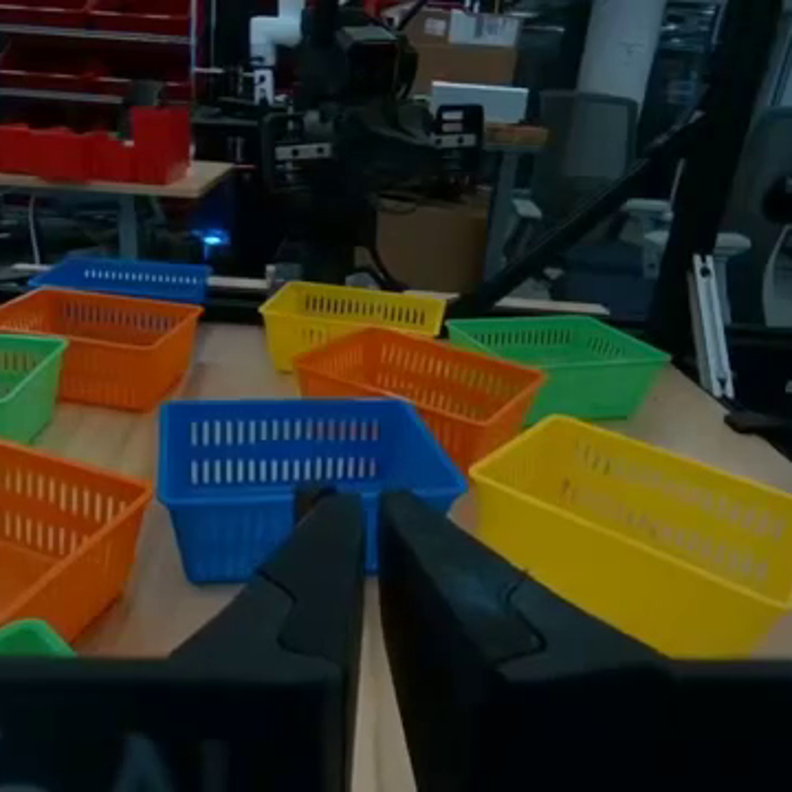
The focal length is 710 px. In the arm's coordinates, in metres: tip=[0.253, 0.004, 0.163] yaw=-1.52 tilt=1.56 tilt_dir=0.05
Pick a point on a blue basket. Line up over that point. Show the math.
Blue basket: pixel (300, 465)
Where the gripper would land: below the image
Offset right in the image: about -0.013 m
Offset up in the image: about 0.332 m
Image right, in the arm's axes = (cos(yaw), sin(yaw)) = (cos(-1.52), sin(-1.52)) = (0.051, -0.999)
Image up, in the arm's axes = (-sin(yaw), cos(yaw)) = (0.999, 0.051)
Move = offset right * image right + offset up * image up = -0.013 * (0.051, -0.999) + 0.332 * (0.999, 0.051) = (0.331, 0.030) m
New position = tip + move = (0.253, 0.004) + (0.331, 0.030) = (0.584, 0.034) m
Distance to move = sqrt(0.331^2 + 0.030^2) = 0.332 m
Lined up before moving (within 0.02 m)? 0.332 >= 0.02, so no
